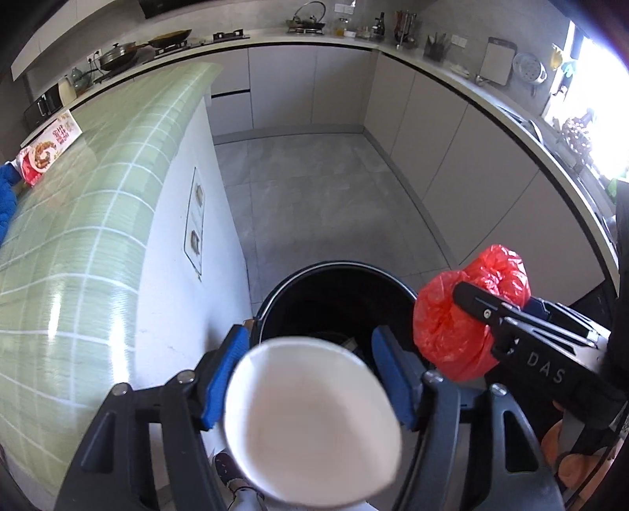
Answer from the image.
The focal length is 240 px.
Input: So how far away from us is the white paper cup at 311,421 in this picture? A rough figure will do.
Output: 9 centimetres.
Input: Is it the black round trash bin at 334,291 or the red bag at 452,326 that's closer to the camera?
Output: The red bag.
Input: I want to know how far point 383,256 is from the camera. A rough figure will do.
Output: 116 centimetres.
Input: Distance of point 335,318 from the lens? A rough figure will do.
Output: 45 centimetres.
